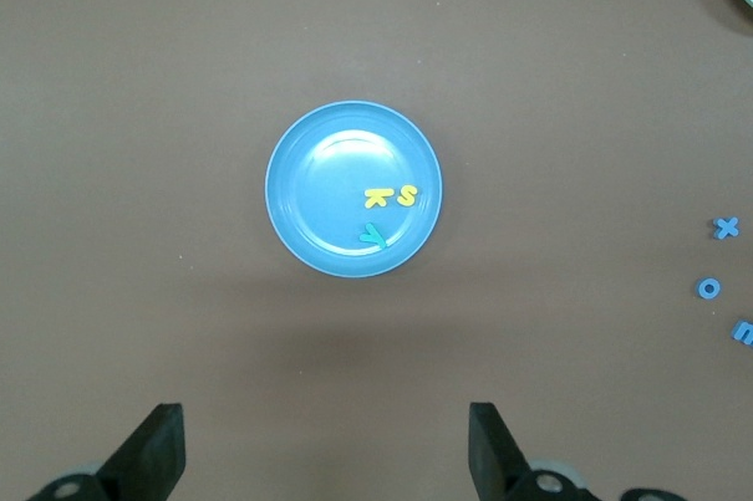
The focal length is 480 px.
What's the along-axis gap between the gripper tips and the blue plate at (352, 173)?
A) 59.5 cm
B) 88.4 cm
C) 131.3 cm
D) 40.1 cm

D

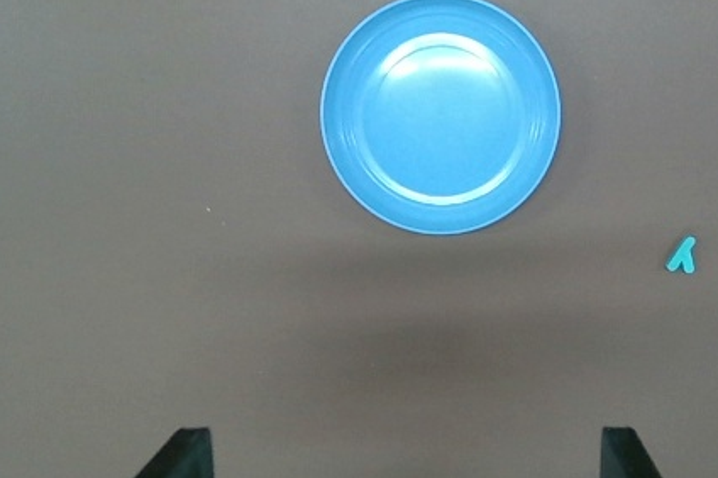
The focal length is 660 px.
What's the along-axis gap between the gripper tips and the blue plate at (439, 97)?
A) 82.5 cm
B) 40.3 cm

B

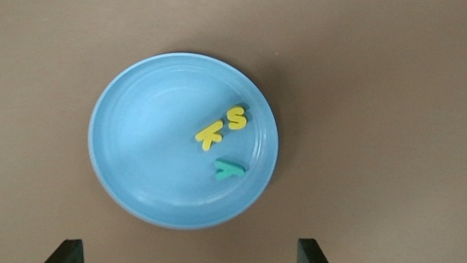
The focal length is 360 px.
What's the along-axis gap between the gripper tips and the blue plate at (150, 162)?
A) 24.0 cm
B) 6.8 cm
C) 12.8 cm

A

